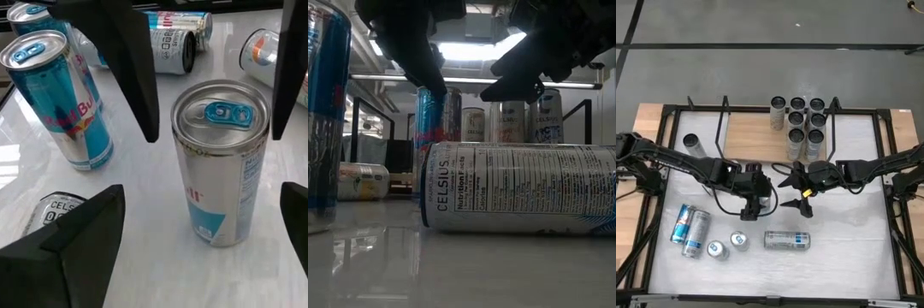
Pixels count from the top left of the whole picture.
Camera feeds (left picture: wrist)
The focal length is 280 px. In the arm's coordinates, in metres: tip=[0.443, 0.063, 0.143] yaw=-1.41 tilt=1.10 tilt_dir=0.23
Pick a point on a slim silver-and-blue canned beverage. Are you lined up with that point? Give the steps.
Slim silver-and-blue canned beverage: pixel (220, 163)
Where the gripper would land, going straight down: (215, 296)
Offset right in the image ≈ 0.009 m
Offset up in the image ≈ 0.030 m
Image right, in the arm's axes = (cos(yaw), sin(yaw)) = (cos(-1.41), sin(-1.41)) = (0.160, -0.987)
Image up, in the arm's axes = (-sin(yaw), cos(yaw)) = (0.987, 0.160)
Move = offset right · image right + offset up · image up = 0.009 · (0.160, -0.987) + 0.030 · (0.987, 0.160) = (0.031, -0.004) m
Target = tip + move = (0.443, 0.063) + (0.031, -0.004) = (0.474, 0.059) m
Length of the move = √(0.031² + (-0.004)²) = 0.031 m
Lined up (within 0.02 m)? 0.031 ≥ 0.02, so no
